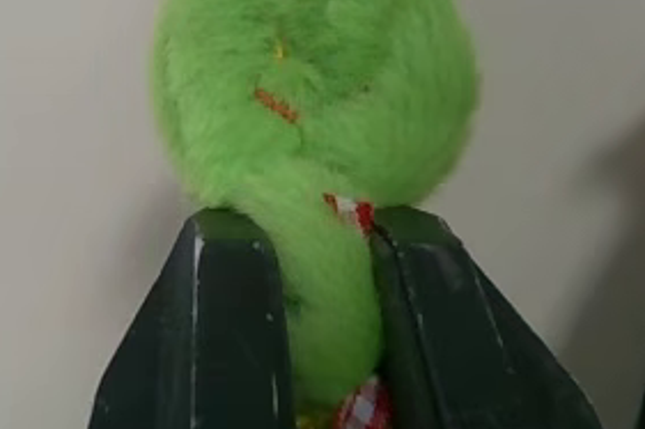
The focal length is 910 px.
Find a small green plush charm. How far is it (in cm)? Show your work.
Location: (311, 60)
Opposite edges: (154, 90), (425, 196)
Apparent span = √((425 - 154)² + (196 - 90)²) = 291 px
Real span ≈ 3.3 cm
Distance from the camera = focal length × real span / apparent span = 910 × 3.3 / 291 = 10.3 cm
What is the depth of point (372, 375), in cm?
7.9
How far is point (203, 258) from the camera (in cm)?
8.0
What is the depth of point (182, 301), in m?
0.076
